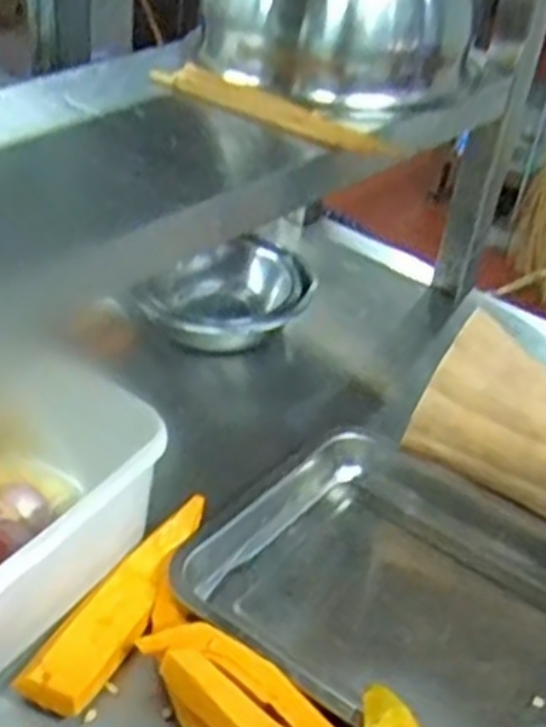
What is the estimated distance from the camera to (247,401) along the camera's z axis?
0.96 metres

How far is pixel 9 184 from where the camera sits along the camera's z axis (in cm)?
73.8

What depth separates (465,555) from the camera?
2.527ft

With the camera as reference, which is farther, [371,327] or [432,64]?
[371,327]

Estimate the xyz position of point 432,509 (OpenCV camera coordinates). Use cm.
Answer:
(13.9, 12.8, 79.9)

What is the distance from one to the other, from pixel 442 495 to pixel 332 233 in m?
0.54

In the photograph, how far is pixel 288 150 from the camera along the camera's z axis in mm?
907

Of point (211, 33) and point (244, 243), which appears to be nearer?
point (211, 33)

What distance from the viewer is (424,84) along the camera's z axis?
0.90 meters

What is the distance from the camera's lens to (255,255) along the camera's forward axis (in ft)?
3.53

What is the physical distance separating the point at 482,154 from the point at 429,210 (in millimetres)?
437

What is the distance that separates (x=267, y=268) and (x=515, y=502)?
0.42 m

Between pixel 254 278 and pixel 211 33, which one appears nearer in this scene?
pixel 211 33

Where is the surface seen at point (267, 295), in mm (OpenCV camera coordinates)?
(-8, -76, 1055)

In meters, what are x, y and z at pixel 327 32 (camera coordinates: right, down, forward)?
(0.047, -0.295, 0.860)

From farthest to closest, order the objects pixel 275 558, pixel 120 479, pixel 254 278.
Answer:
pixel 254 278, pixel 275 558, pixel 120 479

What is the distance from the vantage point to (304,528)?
0.79 metres

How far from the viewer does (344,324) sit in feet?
4.34

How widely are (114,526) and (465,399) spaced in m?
0.31

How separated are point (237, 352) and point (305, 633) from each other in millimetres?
405

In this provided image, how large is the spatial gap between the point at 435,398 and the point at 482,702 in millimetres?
254

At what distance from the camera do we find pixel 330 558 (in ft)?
2.51

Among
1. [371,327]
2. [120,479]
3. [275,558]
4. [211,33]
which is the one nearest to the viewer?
[120,479]
